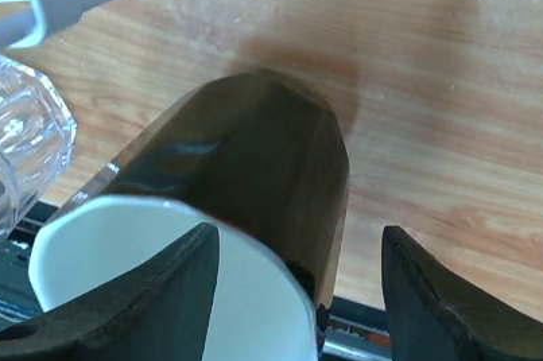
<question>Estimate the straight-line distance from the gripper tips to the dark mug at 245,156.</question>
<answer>28 millimeters</answer>
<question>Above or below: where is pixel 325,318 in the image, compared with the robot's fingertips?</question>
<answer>below</answer>
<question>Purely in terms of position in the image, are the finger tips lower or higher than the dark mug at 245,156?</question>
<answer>lower</answer>
